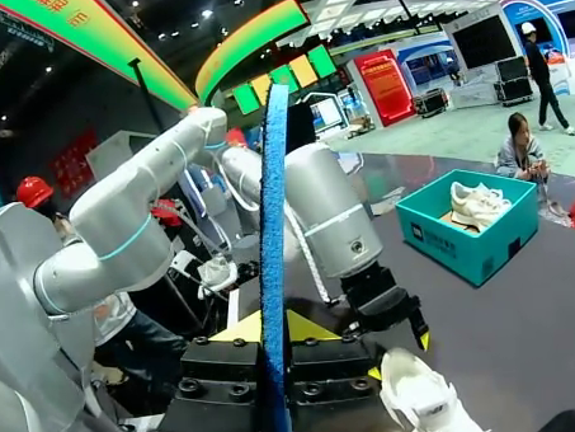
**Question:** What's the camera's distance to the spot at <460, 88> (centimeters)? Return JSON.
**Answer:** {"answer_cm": 563.0}

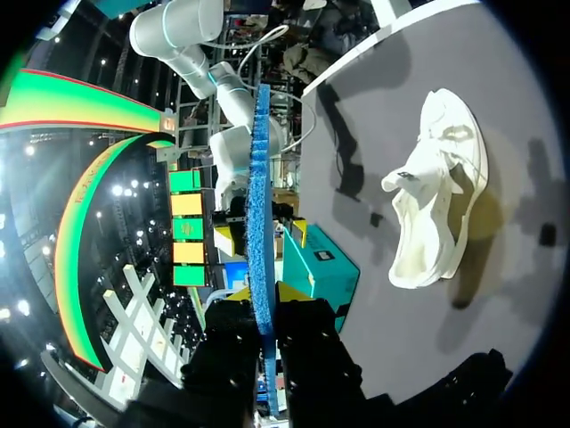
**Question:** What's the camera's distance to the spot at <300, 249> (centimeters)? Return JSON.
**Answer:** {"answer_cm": 60.1}

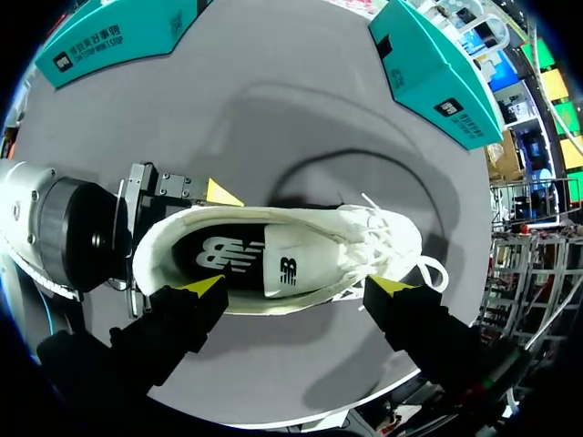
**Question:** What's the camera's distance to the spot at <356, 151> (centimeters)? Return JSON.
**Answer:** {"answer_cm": 25.2}

